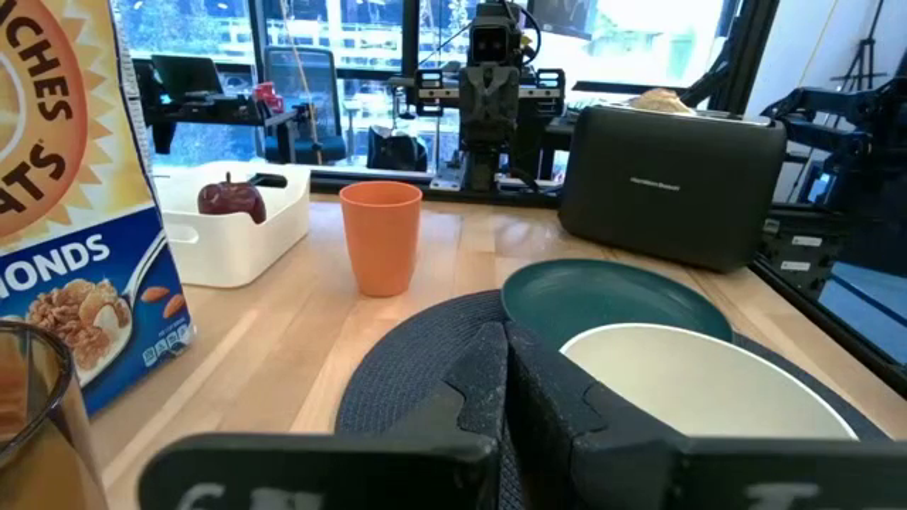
Fingertips to the cup at (391, 225), what's the distance?

Straight-line range from the fingertips to the cup at (391, 225): 329 millimetres.

